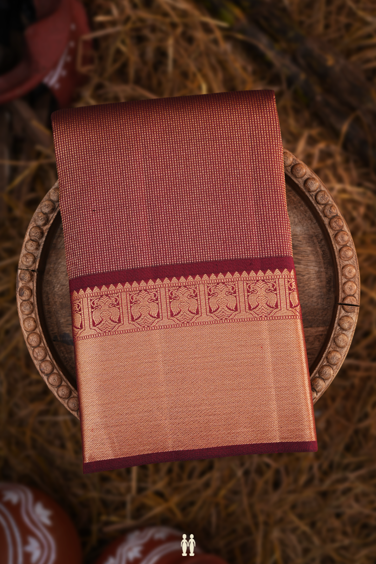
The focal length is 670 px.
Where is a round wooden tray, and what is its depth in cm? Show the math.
Location: (310, 261)
Edges: (17, 303), (358, 267)
Size in the image = sqrt((358 - 17)**2 + (303 - 267)**2) = 343 px
Physical size ~ 38.0 cm
Depth = focal length * physical size / size in the image = 670 * 38.0 / 343 = 74.2 cm
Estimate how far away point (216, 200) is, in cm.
64.2
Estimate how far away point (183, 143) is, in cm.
64.4
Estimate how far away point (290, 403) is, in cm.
63.6
